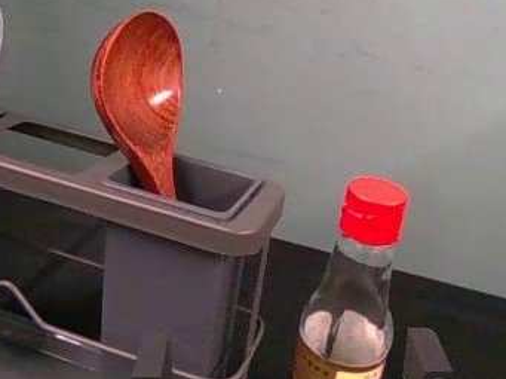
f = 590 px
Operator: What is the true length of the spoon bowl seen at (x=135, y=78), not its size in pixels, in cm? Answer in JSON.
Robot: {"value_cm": 7.3}
